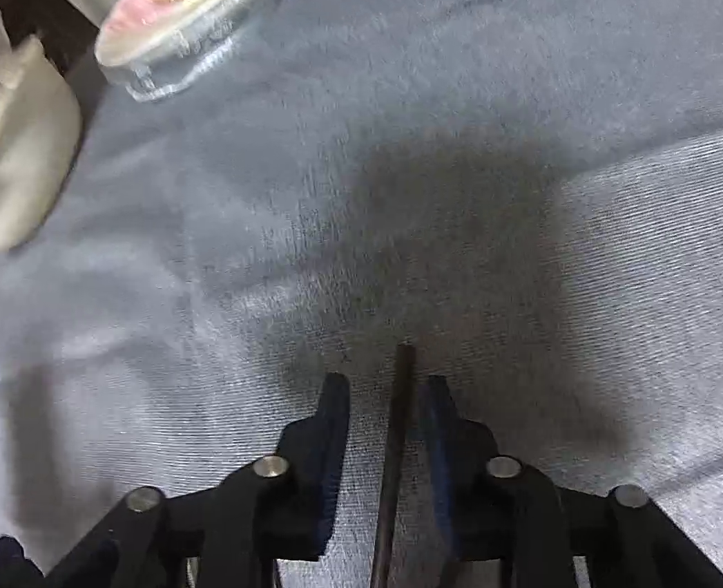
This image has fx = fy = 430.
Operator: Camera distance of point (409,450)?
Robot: About 12.6cm
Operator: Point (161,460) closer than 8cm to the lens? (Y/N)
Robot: N
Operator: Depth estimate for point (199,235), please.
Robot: About 18.1cm
